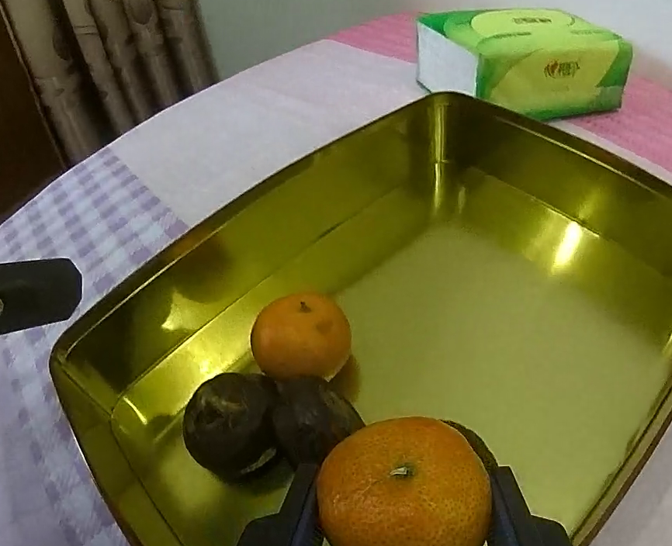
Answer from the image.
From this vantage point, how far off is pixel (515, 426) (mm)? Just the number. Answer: 159
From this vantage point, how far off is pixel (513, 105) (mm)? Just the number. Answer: 290
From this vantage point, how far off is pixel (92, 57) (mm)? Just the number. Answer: 883
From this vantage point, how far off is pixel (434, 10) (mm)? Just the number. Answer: 522
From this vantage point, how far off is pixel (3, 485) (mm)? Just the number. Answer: 177
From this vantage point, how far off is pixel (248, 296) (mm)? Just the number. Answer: 225
